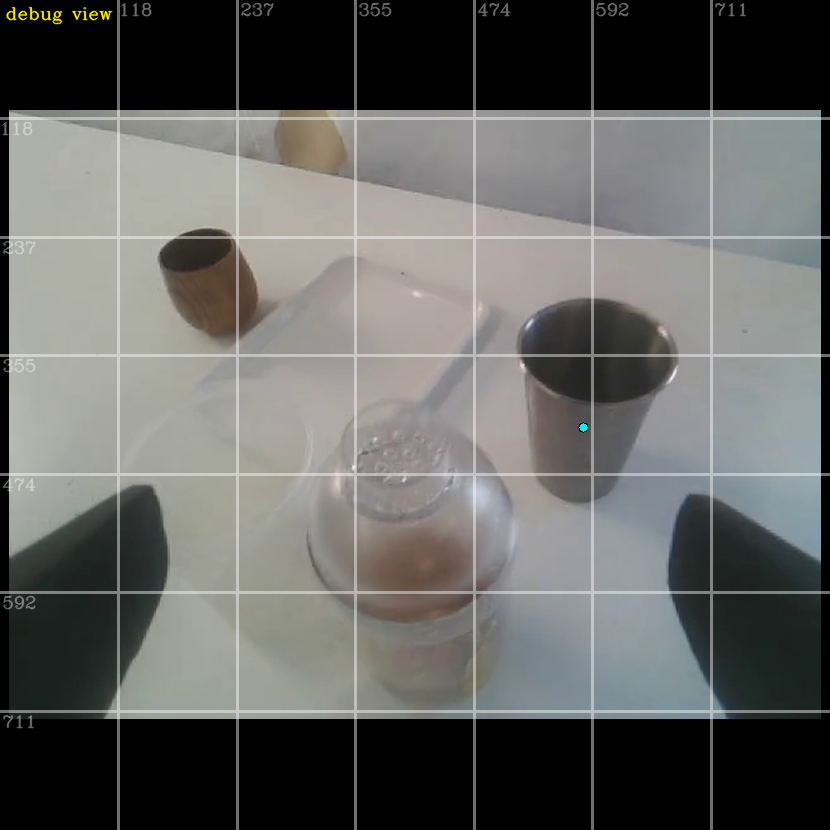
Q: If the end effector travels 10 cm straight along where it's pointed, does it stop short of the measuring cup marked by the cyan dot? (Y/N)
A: Y.
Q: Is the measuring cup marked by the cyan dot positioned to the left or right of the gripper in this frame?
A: My answer: right.
